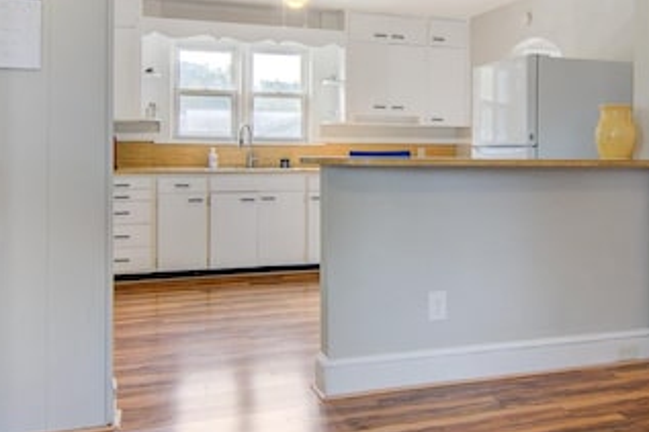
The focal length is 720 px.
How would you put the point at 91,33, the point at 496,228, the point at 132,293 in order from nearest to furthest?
the point at 91,33 < the point at 496,228 < the point at 132,293

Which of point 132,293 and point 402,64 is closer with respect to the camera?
point 132,293

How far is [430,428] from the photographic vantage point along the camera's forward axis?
2.70 m

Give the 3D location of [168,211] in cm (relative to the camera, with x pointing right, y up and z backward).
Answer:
(-121, 5, -588)

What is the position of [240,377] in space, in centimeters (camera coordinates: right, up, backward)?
(-36, -71, -335)

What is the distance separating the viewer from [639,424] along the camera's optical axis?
8.72 ft

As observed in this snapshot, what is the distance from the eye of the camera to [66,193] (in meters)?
2.70

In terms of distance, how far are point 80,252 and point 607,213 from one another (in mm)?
2318

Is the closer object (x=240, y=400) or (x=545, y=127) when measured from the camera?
(x=240, y=400)

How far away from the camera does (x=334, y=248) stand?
3043mm

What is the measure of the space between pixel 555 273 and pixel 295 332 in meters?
1.53

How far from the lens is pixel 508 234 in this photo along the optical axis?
10.6 feet

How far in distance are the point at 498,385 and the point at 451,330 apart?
307 millimetres

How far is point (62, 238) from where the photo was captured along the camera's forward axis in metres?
2.71

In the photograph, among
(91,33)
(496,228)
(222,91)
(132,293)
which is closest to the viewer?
(91,33)

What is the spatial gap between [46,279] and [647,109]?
2.77 meters

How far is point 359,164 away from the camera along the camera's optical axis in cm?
294

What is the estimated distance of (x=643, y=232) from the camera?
11.2ft

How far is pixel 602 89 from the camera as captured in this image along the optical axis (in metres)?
3.84

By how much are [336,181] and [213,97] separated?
367 centimetres

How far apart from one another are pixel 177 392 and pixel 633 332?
2132 millimetres

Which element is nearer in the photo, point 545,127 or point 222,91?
point 545,127

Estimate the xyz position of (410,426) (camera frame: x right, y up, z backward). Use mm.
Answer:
(325, -775, -2723)
